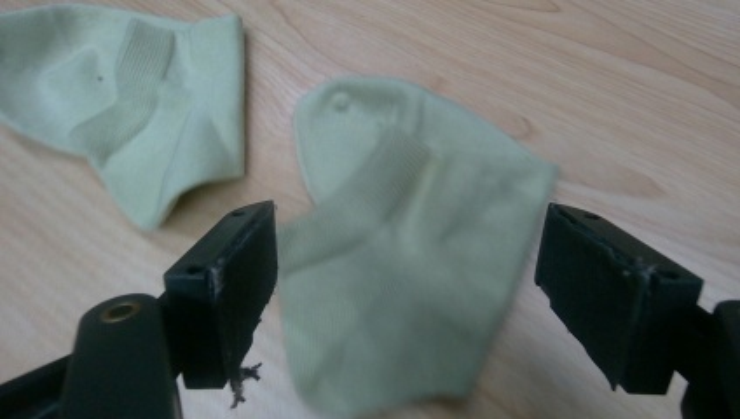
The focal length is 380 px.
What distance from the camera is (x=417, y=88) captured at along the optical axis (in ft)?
0.54

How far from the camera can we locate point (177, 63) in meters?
0.17

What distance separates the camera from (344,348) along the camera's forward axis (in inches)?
5.18

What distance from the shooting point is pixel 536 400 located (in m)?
0.12

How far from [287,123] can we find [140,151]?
6.2 cm

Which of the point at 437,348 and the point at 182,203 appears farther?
the point at 182,203

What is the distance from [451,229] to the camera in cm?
14.3

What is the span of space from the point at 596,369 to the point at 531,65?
12.2 cm

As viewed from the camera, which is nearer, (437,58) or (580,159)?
(580,159)

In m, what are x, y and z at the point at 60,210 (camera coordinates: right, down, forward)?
(-0.131, 0.001, 0.160)

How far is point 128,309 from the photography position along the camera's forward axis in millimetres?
65

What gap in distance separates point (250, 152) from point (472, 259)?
0.10 m

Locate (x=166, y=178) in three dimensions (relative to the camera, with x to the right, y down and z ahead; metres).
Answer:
(-0.078, -0.012, 0.146)

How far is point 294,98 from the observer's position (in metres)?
0.17

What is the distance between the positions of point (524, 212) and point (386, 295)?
6.1 cm

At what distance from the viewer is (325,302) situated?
0.451 ft

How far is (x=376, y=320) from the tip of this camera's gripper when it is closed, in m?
0.04

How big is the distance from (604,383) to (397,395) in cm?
6.8

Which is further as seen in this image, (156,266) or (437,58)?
(437,58)

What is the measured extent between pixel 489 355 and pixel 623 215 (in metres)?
0.07

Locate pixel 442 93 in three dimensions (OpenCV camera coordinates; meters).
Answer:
(0.031, -0.050, 0.163)

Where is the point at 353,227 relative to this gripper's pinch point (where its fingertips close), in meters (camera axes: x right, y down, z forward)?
(-0.015, 0.001, 0.033)

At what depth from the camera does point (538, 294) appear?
0.435 feet

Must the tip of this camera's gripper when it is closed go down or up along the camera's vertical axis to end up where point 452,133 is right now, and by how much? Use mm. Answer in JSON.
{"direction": "up", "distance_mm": 38}

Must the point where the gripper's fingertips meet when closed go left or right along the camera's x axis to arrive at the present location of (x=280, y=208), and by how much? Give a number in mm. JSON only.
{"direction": "left", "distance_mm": 44}
